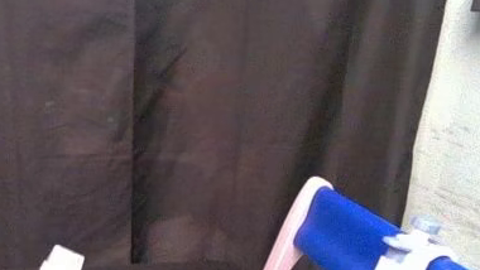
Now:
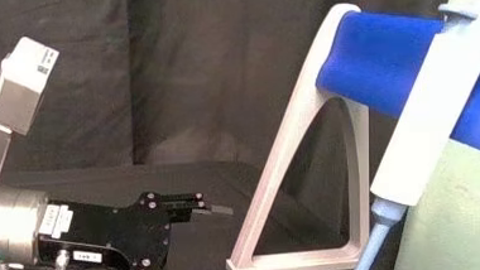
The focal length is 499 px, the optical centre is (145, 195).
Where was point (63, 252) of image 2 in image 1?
out of view
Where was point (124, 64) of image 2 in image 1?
[127, 177]
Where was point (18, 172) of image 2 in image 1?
[24, 267]
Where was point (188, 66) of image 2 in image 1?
[185, 177]
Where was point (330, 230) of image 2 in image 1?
out of view
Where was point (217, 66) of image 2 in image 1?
[211, 178]
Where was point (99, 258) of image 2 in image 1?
out of view
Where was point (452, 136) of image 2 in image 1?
out of view
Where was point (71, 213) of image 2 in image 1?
out of view
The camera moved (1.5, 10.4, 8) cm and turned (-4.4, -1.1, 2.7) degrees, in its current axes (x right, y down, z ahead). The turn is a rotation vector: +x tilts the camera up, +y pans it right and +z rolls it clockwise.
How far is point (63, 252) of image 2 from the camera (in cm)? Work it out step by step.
In image 1: out of view, so can't triangulate
Estimated depth ≈ 36.5 cm
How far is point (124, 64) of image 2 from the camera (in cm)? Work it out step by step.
In image 1: (127, 177)
Lens distortion: small
With the camera's turn undone = (127, 177) rotated by (4.4, 1.1, -2.7) degrees = (135, 139)
Parallax in y = 139 − 64 = 75 px
Pixels from centre = 139 − 195 = -56 px
Depth = (focal length × move down − pixels from centre × move ahead) ÷ parallax = (499 × 10.4 − (-56) × 8) ÷ 75 = (5189.6 − (-448)) ÷ 75 = 5637.6 ÷ 75 = 75.2 cm
